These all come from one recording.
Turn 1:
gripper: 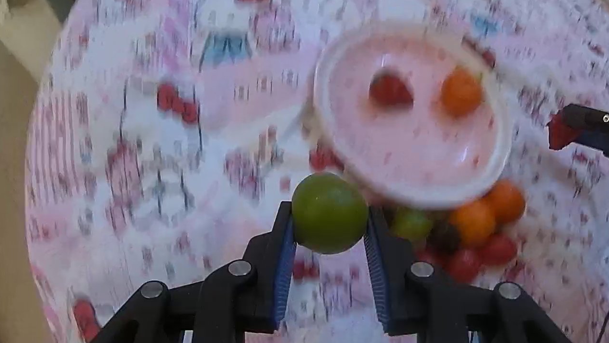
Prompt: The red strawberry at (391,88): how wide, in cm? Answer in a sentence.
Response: I'd say 3.8 centimetres.

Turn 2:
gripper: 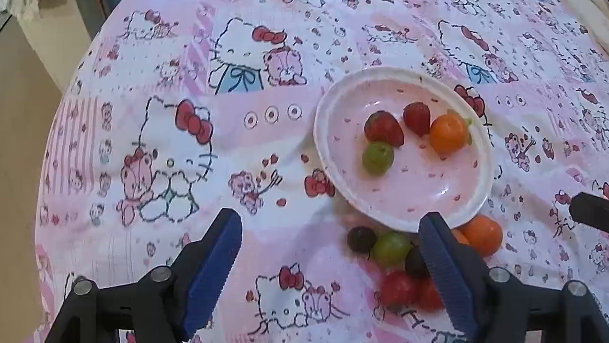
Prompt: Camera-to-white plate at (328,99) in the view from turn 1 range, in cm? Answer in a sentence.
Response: Its depth is about 25.1 centimetres.

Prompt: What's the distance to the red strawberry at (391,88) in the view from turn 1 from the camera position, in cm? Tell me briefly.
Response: Maybe 25.5 centimetres.

